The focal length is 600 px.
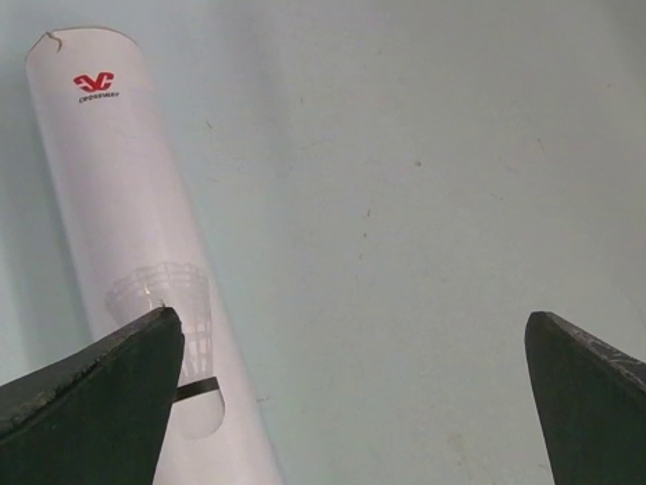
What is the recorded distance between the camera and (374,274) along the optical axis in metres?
0.38

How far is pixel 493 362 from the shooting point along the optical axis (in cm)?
36.7

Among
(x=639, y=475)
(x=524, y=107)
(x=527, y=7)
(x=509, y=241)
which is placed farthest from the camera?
(x=527, y=7)

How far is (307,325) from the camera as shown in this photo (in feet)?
1.17

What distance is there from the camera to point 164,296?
0.926 feet

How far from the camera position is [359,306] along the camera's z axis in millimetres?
367

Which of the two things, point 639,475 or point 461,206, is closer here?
point 639,475

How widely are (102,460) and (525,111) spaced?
0.43 m

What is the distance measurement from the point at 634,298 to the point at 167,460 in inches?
12.82

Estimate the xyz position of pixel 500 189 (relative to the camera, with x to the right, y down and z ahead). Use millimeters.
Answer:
(128, -38, 423)

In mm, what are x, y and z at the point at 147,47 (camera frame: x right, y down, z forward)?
(-119, -133, 418)

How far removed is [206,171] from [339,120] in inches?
4.02

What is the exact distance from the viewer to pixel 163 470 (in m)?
0.26

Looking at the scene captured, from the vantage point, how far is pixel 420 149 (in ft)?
1.39

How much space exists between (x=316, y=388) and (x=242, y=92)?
0.683 ft

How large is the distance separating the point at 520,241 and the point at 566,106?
0.452 feet

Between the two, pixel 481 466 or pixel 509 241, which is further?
pixel 509 241

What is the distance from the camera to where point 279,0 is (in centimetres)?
46.0

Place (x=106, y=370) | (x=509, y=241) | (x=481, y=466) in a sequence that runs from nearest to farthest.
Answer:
(x=106, y=370) → (x=481, y=466) → (x=509, y=241)

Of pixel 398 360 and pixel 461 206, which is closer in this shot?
pixel 398 360

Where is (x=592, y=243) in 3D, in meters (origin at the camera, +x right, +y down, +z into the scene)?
(0.194, 0.001, 0.418)

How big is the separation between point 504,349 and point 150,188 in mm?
232

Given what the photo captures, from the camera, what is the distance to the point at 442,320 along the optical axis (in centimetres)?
37.3
